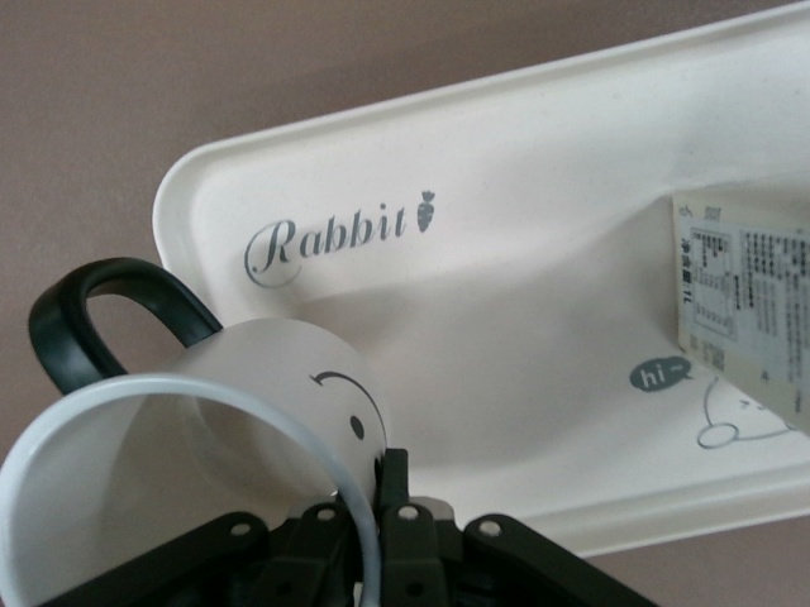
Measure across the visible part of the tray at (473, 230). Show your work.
Physical span ≈ 22.1 cm
Opposite edges: (473, 82), (585, 555)
Span in the image = √((585 - 473)² + (555 - 82)²) = 486 px
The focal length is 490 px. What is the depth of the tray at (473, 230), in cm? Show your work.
Distance = focal length · physical span / span in the image = 490 · 22.1 / 486 = 22.3 cm
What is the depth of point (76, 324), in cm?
11.6
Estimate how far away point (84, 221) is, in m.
0.214
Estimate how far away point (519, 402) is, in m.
0.230
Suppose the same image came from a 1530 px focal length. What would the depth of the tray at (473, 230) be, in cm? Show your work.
Distance = focal length · physical span / span in the image = 1530 · 22.1 / 486 = 69.6 cm
